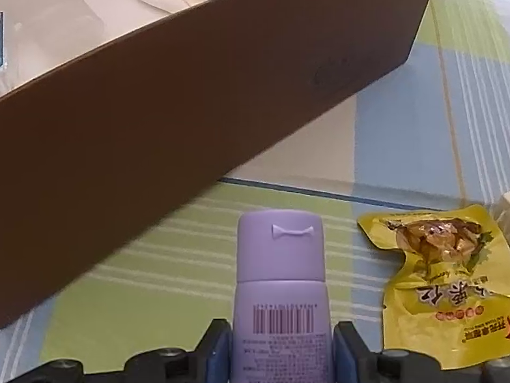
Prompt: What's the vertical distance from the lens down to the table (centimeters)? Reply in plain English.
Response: The camera is at 21.7cm.

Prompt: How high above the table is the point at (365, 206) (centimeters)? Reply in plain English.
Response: Its height is 0.0cm.

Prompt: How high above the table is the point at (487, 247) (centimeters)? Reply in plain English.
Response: Its height is 1.5cm.

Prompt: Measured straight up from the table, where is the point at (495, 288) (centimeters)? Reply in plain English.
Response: It's 1.7cm up.

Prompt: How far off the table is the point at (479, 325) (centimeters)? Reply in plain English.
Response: Its height is 1.6cm.

